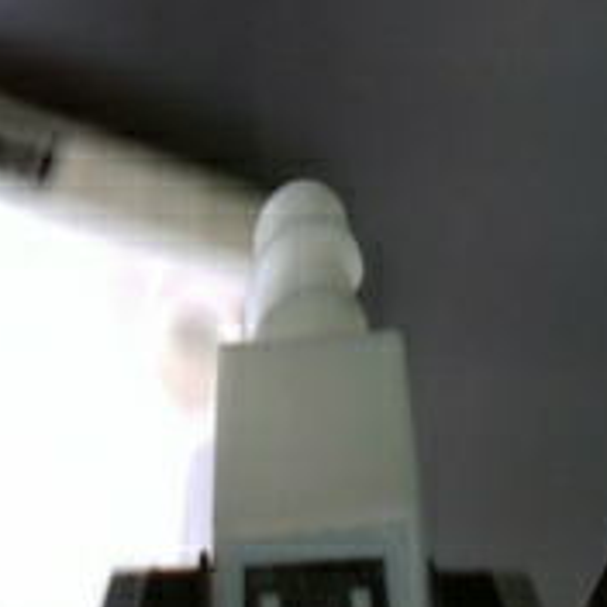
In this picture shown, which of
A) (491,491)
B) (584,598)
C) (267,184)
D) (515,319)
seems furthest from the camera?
(584,598)

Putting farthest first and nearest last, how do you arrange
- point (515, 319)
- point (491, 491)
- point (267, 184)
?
point (491, 491) → point (515, 319) → point (267, 184)

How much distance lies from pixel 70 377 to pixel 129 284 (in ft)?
0.107

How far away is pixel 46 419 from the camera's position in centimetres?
20.0

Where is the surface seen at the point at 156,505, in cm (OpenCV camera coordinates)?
(-6.0, 4.6, 21.9)

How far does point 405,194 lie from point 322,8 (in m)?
0.048

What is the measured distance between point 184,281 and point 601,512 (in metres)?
0.196

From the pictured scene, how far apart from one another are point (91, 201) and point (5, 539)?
11.0 cm

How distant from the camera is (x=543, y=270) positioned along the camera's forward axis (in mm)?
209

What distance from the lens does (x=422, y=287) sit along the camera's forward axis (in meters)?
0.206

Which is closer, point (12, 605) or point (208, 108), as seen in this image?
point (208, 108)

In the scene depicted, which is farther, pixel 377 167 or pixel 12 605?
pixel 12 605

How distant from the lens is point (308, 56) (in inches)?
6.94

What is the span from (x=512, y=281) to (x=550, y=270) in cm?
1.4

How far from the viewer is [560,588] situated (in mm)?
264

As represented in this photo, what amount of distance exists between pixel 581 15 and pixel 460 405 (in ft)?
0.298

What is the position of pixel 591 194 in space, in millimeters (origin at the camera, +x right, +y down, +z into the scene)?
(103, -22, 201)

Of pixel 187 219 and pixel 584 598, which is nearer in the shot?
pixel 187 219

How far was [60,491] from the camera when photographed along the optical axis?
212 mm

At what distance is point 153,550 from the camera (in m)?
0.227

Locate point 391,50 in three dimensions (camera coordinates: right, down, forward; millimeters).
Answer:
(28, -46, 179)

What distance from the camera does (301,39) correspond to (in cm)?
17.4

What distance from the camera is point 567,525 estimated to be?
0.827 feet
